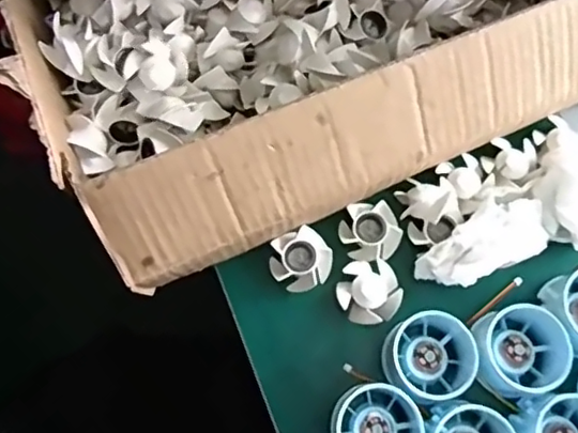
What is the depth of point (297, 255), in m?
0.430
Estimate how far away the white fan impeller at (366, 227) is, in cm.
44.4
